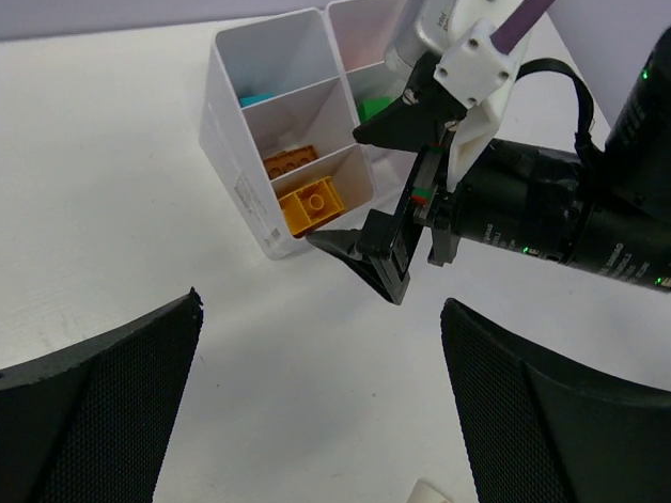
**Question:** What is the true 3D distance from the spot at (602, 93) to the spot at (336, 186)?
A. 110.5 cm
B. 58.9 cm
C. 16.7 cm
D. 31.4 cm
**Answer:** B.

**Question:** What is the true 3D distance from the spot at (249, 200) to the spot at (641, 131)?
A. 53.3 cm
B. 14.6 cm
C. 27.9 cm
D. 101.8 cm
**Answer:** C.

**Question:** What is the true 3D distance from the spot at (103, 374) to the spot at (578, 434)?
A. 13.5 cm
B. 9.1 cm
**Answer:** B.

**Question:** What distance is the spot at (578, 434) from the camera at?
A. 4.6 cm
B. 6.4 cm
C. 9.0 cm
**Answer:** B.

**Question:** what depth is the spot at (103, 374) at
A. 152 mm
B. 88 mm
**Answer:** B.

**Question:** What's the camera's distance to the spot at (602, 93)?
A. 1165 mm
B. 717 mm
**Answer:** B.

